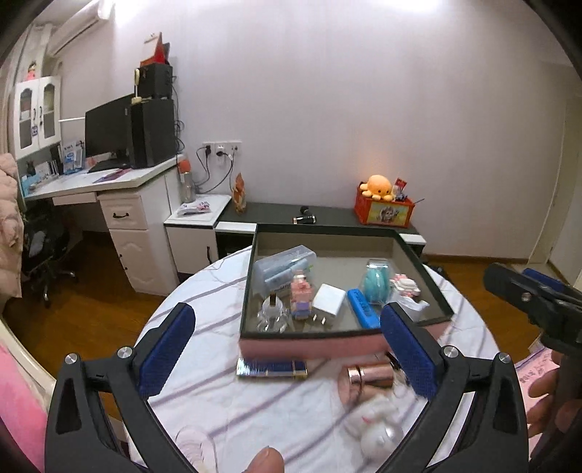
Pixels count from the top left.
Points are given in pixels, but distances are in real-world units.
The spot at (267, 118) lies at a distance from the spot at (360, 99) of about 56.0 cm.
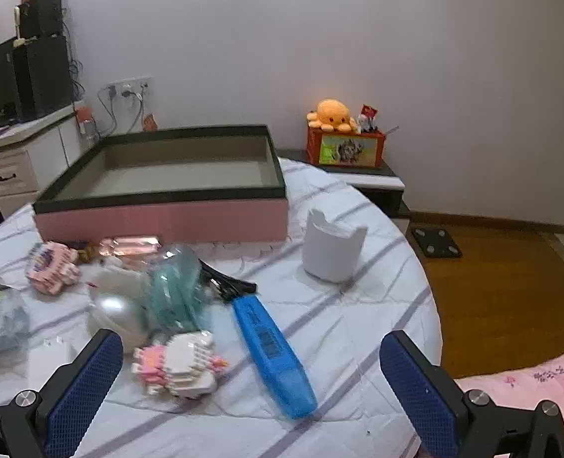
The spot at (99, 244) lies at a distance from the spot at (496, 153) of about 201.9 cm.
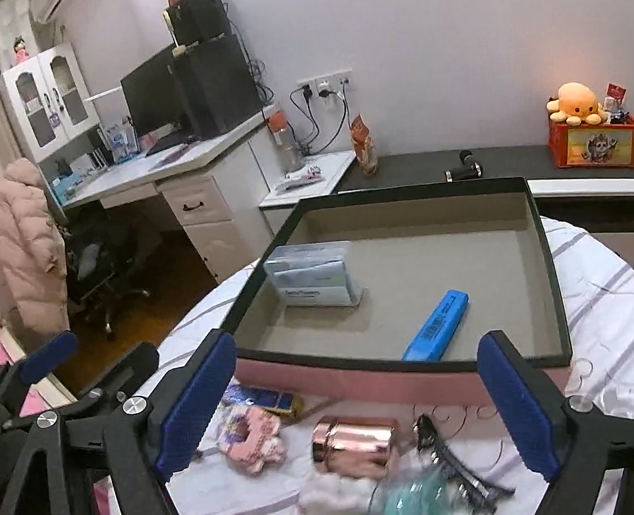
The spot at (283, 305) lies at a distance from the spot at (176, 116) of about 144.3 cm.
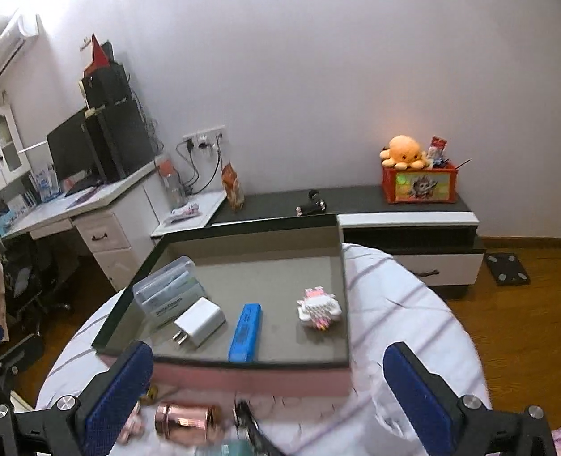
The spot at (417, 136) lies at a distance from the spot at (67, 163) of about 197.2 cm.
